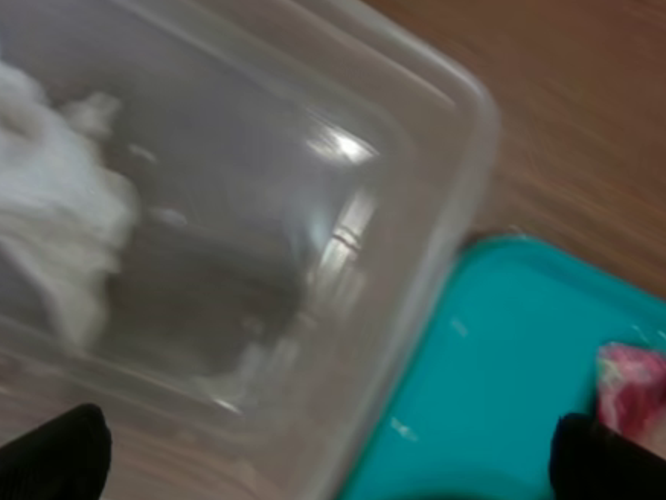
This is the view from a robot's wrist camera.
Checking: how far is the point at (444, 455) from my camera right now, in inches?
Depth: 11.2 in.
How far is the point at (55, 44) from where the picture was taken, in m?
The camera is 0.240 m from the point at (55, 44).
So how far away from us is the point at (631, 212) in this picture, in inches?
The camera is 11.9 in from the point at (631, 212).
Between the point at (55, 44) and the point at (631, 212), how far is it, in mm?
I get 334 mm.
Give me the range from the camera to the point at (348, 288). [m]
Roughly 0.271 m.
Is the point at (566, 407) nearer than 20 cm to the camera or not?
no
